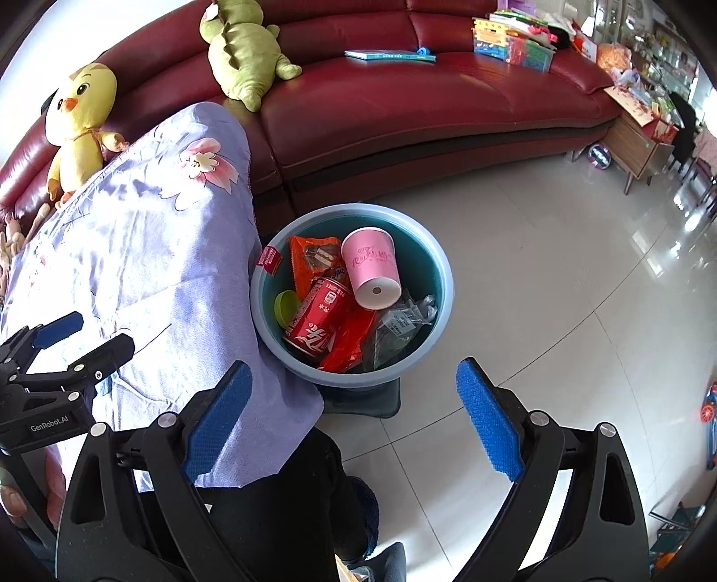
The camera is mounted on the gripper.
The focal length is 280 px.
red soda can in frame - True.
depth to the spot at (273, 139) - 532 mm.
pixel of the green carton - Not in this picture.
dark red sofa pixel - (425, 103)
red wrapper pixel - (349, 342)
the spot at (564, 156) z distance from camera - 1059 mm.
